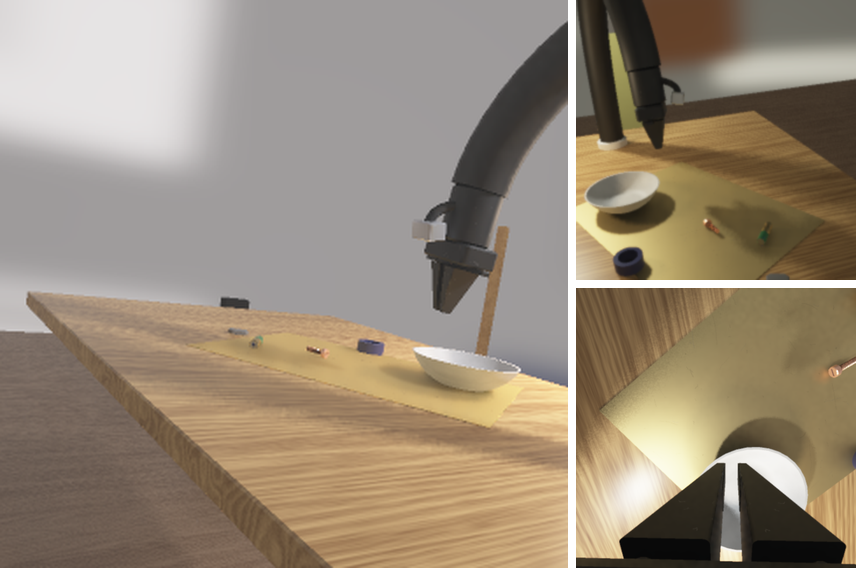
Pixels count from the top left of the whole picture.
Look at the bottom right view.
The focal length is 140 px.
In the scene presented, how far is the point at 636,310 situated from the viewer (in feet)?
0.577

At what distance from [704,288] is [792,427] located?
209 millimetres

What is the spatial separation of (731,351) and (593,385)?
179 millimetres

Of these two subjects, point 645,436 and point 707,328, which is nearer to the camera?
point 707,328

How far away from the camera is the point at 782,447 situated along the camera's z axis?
206 mm

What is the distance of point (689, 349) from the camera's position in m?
0.182

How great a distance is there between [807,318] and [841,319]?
4.7 centimetres

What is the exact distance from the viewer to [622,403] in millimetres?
196

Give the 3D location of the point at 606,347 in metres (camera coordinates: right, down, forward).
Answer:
(-0.130, -0.096, 0.184)

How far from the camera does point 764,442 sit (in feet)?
0.673

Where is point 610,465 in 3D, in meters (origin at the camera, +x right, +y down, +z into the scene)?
(-0.145, 0.053, 0.214)

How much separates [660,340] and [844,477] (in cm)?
34.3

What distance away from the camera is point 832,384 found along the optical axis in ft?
0.616

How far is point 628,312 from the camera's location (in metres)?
0.176

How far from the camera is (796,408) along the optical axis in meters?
0.195
